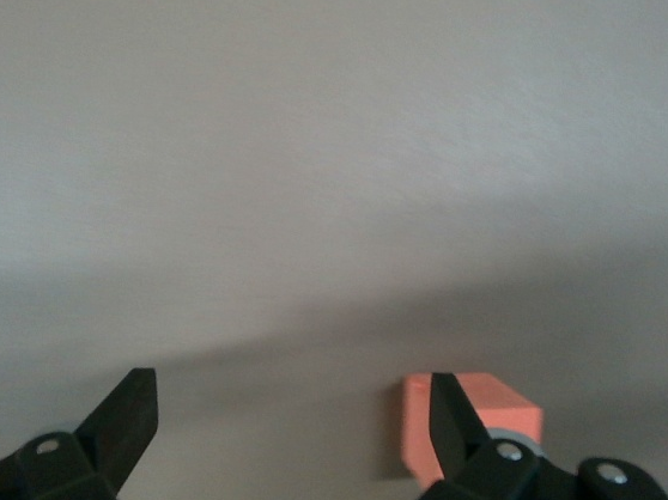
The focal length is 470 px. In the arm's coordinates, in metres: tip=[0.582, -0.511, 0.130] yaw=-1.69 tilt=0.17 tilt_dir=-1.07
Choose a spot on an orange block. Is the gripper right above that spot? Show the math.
Orange block: at (502, 407)
Going straight down, the gripper lands at: (278, 324)
Offset right in the image ≈ 0.120 m
Offset up in the image ≈ -0.041 m
Image right, in the arm's axes = (cos(yaw), sin(yaw)) = (cos(-1.69), sin(-1.69)) = (-0.119, -0.993)
Image up, in the arm's axes = (-sin(yaw), cos(yaw)) = (0.993, -0.119)
Move = offset right × image right + offset up × image up = 0.120 × (-0.119, -0.993) + (-0.041) × (0.993, -0.119) = (-0.055, -0.114) m
Target = tip + move = (0.582, -0.511) + (-0.055, -0.114) = (0.527, -0.625) m
Distance to move = √((-0.055)² + (-0.114)²) = 0.127 m
Lined up (within 0.02 m)? 0.127 ≥ 0.02, so no
